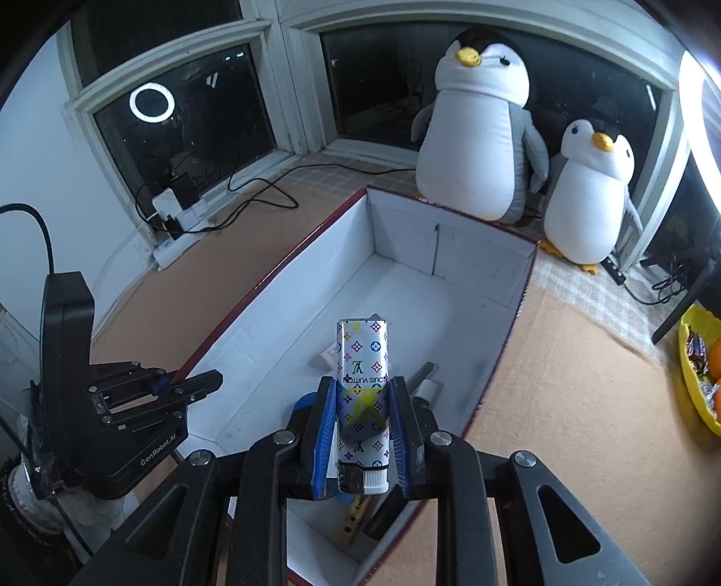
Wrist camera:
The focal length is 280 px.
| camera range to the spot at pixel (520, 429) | 0.215 metres |
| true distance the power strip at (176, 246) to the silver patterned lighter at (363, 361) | 0.469 metres |
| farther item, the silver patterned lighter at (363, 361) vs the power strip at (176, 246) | the power strip |
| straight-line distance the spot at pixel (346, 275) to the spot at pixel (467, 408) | 0.200 metres |
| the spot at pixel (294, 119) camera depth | 0.517 metres |
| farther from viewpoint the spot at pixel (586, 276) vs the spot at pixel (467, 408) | the spot at pixel (586, 276) |
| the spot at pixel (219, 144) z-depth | 0.467 metres |
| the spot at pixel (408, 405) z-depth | 0.095 metres |
